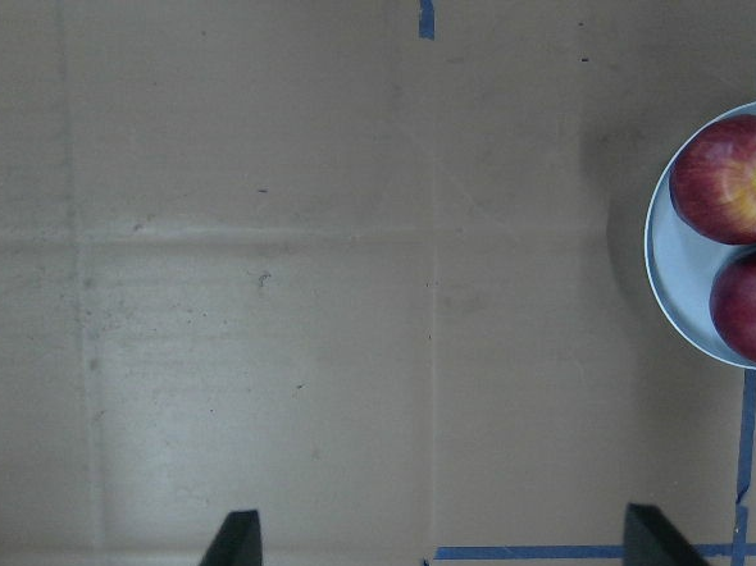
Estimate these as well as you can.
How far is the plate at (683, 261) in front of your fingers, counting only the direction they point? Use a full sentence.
The approach-axis offset between the TCP and the plate at (683, 261) is 26.3 cm.
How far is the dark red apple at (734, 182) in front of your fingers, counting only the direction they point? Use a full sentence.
The approach-axis offset between the TCP and the dark red apple at (734, 182) is 20.4 cm.
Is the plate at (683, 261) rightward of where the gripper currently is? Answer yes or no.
yes
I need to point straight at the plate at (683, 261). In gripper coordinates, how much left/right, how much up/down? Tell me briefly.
Go 18.7 cm to the right and 6.4 cm up.
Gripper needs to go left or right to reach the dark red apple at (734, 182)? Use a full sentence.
With respect to the fingers, the dark red apple at (734, 182) is located on the right.
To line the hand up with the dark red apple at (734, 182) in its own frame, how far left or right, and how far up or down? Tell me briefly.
You'd move 18.7 cm to the right and 11.2 cm up.
